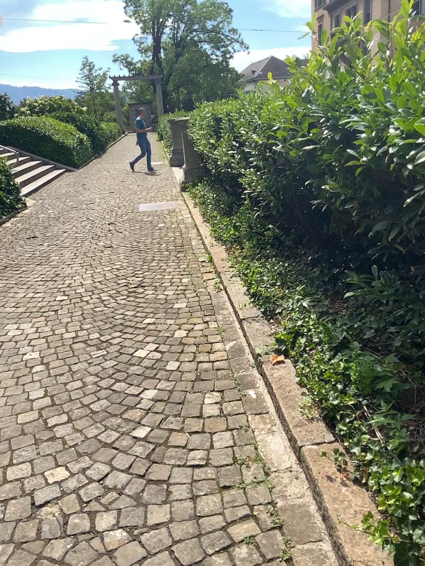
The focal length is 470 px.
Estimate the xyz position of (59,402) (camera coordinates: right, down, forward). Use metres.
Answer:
(-0.80, 0.67, 2.49)

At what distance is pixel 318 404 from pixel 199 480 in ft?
2.07

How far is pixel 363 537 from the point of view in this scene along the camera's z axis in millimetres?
1495

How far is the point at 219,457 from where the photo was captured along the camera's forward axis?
2016 mm

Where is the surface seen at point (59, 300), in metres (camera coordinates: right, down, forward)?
(-1.25, 0.20, 3.89)

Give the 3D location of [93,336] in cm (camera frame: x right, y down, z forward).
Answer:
(-81, 41, 322)

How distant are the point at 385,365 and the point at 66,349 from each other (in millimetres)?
1970

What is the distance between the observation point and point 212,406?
7.75ft

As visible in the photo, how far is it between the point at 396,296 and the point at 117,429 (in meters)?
1.42

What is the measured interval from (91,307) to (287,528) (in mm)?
2500

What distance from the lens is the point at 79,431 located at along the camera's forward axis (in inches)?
88.7

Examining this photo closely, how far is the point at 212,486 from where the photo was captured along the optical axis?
1858 mm

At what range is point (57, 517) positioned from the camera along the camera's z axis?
1762 mm

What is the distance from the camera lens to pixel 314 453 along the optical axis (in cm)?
186

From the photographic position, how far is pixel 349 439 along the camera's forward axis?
1.82 meters

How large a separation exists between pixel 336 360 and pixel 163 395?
916mm

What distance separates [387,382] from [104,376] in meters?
1.55

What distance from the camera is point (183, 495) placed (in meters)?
1.83
